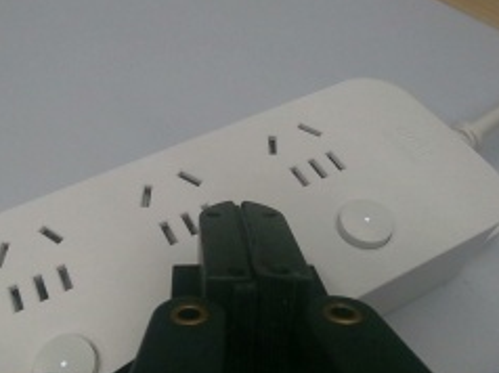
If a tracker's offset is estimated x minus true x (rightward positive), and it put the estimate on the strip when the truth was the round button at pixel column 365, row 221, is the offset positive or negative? negative
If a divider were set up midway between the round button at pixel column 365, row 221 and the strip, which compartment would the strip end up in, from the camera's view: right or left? left
